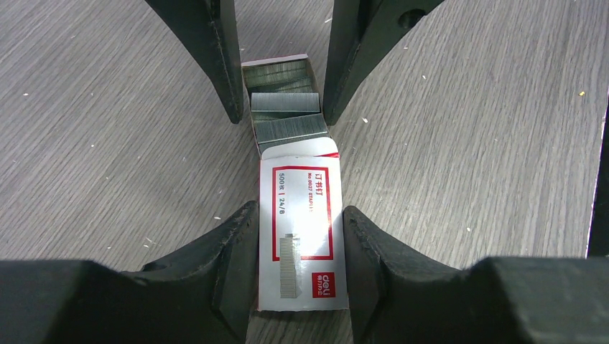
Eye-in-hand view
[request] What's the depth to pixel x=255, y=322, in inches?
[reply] 5.3 in
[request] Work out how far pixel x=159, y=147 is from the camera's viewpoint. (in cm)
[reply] 16.2 cm
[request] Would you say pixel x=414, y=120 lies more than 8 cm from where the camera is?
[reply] yes
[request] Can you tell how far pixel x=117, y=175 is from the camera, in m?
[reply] 0.156 m
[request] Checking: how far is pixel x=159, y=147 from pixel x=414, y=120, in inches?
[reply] 5.5 in
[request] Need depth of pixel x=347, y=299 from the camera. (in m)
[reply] 0.126 m
